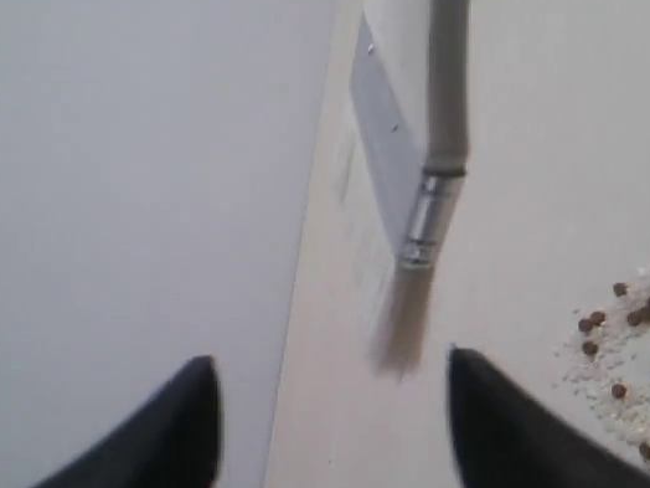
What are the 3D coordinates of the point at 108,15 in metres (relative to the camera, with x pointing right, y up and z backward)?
(-0.203, 0.214, -0.575)

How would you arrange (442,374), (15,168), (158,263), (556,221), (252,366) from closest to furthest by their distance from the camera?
(556,221) → (442,374) → (15,168) → (158,263) → (252,366)

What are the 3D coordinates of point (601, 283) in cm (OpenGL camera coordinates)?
(15.5, -2.2, -34.4)

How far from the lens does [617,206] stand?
34.7 cm

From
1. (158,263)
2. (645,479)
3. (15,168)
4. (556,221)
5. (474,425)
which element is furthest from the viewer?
(158,263)

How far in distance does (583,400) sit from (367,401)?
0.681ft

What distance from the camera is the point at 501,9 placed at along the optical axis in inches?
18.30

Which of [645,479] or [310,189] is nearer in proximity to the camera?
[645,479]

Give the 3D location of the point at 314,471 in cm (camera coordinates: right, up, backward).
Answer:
(-1.0, -20.6, -56.1)

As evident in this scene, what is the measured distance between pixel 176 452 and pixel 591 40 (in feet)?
1.26

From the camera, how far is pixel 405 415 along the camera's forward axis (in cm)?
46.9

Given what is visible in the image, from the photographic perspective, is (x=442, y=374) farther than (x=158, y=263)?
No

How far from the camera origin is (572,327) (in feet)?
1.16

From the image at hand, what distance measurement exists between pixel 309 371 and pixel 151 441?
1.727 feet

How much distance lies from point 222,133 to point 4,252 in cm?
23.7

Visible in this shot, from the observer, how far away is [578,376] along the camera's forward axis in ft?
1.13

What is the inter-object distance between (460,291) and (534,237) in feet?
0.23

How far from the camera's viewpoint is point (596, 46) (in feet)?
1.25

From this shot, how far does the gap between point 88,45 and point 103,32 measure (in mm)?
19

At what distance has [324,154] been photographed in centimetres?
65.9

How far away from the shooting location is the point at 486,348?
0.41 m

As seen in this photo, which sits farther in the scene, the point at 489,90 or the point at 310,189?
the point at 310,189

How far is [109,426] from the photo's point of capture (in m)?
0.58
